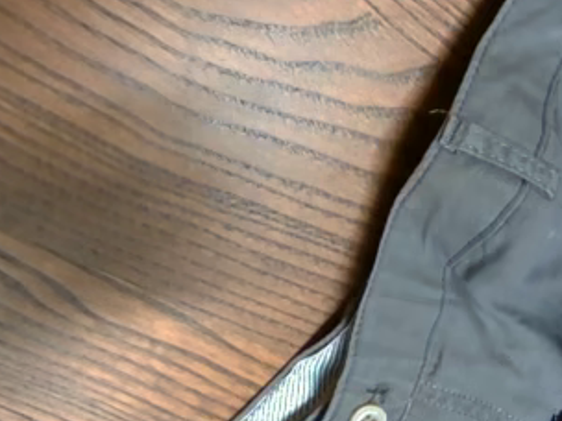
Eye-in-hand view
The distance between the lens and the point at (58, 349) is 0.198 m.
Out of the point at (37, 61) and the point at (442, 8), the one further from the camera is the point at (442, 8).
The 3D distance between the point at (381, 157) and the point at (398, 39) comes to 0.041 m.
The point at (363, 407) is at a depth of 0.228 m.
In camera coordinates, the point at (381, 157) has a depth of 0.216 m.
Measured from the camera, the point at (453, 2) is 0.210 m away.
